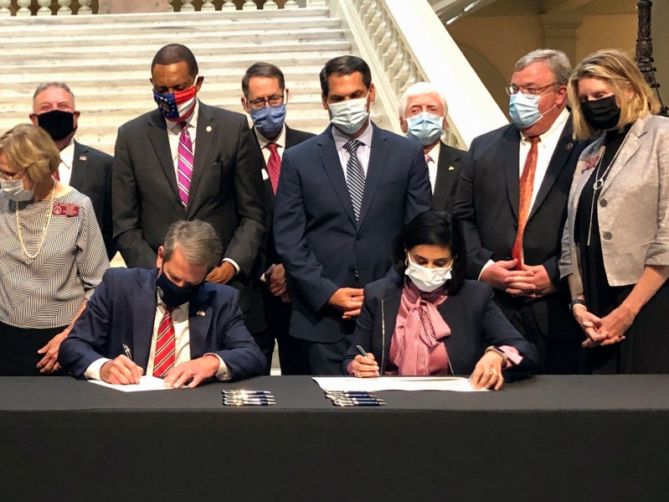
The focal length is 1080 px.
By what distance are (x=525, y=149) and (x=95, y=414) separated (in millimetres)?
2240

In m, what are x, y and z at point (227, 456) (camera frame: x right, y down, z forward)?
(-0.28, 0.53, 2.80)

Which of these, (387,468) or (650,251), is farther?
(650,251)

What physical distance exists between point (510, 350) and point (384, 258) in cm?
90

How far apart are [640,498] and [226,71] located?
6.98m

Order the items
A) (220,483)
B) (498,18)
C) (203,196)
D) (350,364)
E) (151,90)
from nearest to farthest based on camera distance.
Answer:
(220,483), (350,364), (203,196), (151,90), (498,18)

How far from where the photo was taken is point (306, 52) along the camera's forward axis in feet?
31.0

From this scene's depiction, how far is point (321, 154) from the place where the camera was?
171 inches

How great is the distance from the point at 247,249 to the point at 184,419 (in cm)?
168

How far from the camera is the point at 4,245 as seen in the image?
4.24 meters

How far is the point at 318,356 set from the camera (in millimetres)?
4211

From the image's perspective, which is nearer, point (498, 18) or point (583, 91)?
point (583, 91)

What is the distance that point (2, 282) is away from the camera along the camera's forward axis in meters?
4.24

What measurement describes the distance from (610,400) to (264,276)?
2.07 m

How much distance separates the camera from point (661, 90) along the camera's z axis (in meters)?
12.0

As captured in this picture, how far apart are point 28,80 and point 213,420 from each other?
6939 millimetres

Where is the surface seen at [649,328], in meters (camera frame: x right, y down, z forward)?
(1.11, 0.27, 3.80)

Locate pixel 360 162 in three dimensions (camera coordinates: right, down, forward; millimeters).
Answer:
(105, -360, 4367)

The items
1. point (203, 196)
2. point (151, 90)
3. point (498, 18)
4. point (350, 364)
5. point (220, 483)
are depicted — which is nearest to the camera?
point (220, 483)

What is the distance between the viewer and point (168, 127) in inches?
180

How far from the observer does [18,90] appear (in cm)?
896

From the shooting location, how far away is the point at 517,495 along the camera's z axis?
2.80m
